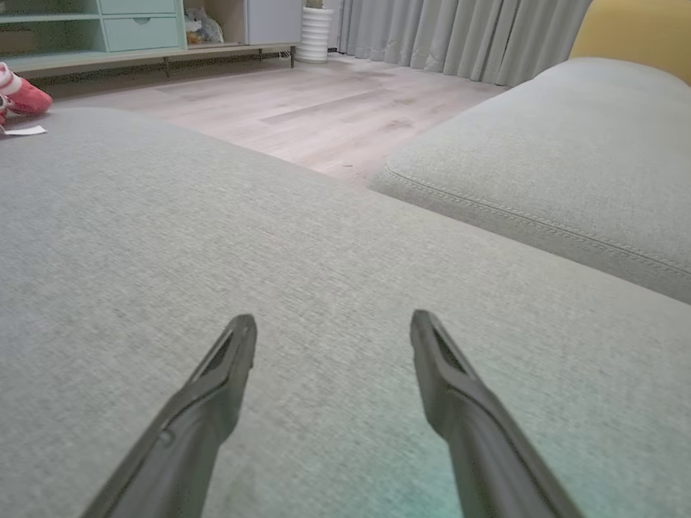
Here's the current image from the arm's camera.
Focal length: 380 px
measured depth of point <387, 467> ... 110 mm
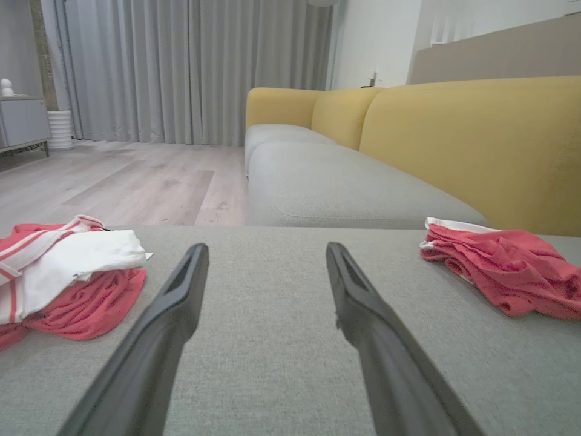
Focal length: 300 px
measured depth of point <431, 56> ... 1657 mm
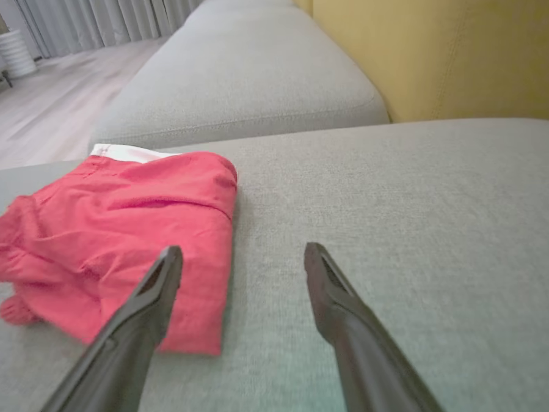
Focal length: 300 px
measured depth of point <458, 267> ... 197 mm
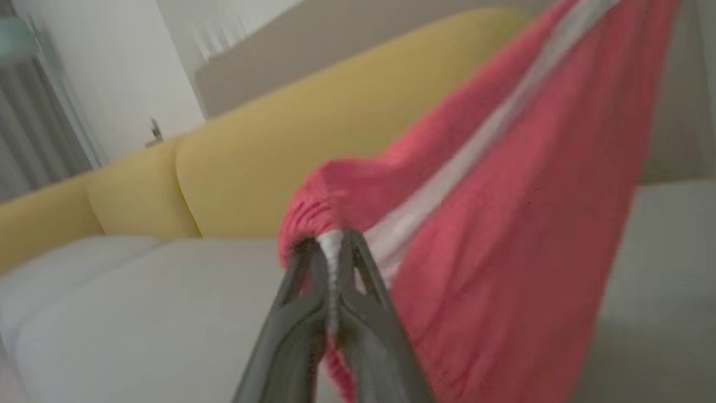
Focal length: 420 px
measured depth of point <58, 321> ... 898 mm
